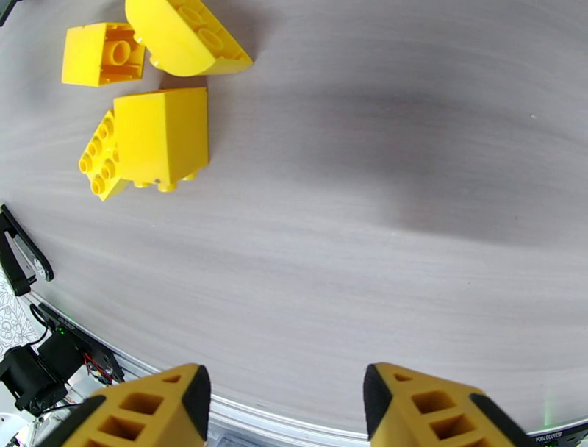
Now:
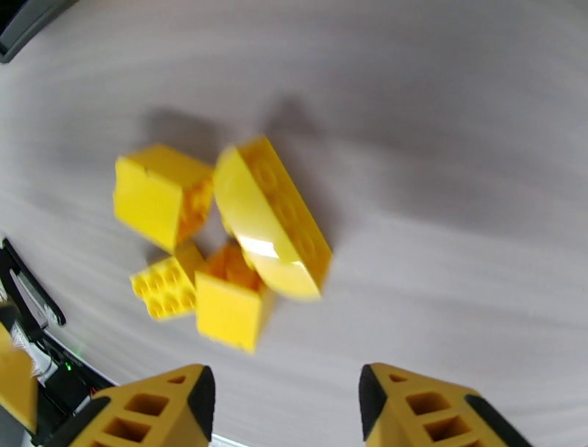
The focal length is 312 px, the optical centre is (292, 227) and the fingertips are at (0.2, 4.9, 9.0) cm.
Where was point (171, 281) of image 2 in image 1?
[105, 137]
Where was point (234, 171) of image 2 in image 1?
out of view
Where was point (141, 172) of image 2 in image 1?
[79, 28]
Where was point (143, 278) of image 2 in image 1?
[86, 150]
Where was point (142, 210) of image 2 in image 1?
[79, 62]
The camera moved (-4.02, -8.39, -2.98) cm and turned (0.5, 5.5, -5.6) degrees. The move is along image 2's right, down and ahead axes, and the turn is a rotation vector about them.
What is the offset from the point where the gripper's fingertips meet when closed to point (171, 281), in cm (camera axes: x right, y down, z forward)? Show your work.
In image 1: (105, 137)
Lens distortion: too large to triangulate
Depth ≈ 15.2 cm
Right of the camera ≈ -6.3 cm
Down from the camera ≈ 2.9 cm
From the fingertips = (right, down, depth) - fingertips = (-6.3, 2.9, 15.2) - (0.2, 4.9, 9.0) = (-6.5, -2.0, 6.2) cm
Between the fingers? no
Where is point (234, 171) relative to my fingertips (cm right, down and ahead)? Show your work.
In image 1: out of view, so can't triangulate
Depth ≈ 10.6 cm
Right of the camera = (x - centre x) * depth / focal length = (234 - 292) * 10.6 / 312 = -2.0 cm
Down from the camera = (y - centre y) * depth / focal length = (171 - 227) * 10.6 / 312 = -1.9 cm
From the fingertips = (right, down, depth) - fingertips = (-2.0, -1.9, 10.6) - (0.2, 4.9, 9.0) = (-2.2, -6.8, 1.6) cm
Between the fingers? no
